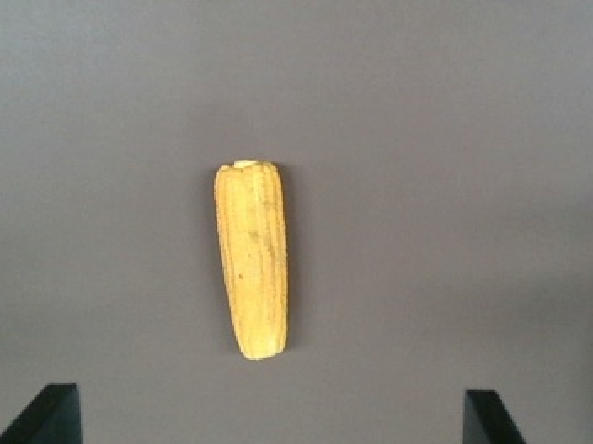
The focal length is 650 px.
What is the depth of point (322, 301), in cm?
53.5
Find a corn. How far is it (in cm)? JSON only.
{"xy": [251, 224], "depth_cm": 48.4}
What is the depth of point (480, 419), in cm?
13.1
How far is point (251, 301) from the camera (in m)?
0.492
